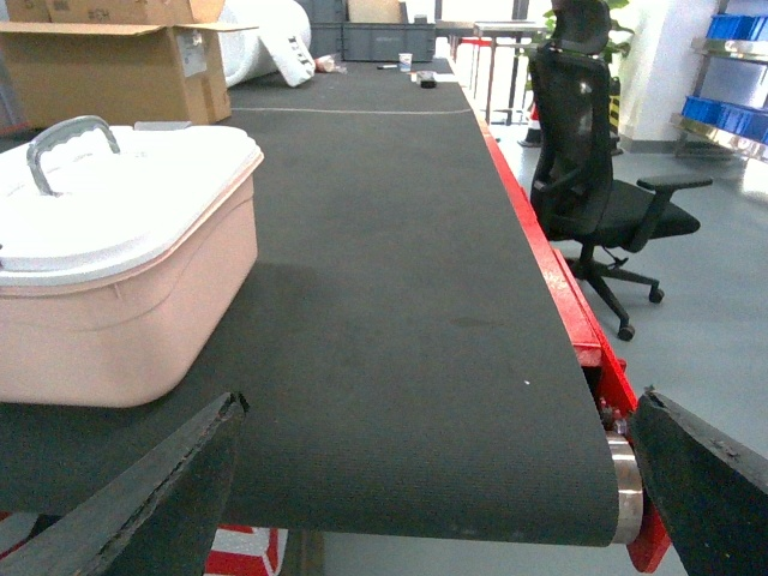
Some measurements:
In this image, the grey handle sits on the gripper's left.
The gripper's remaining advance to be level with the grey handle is 0.341 meters.
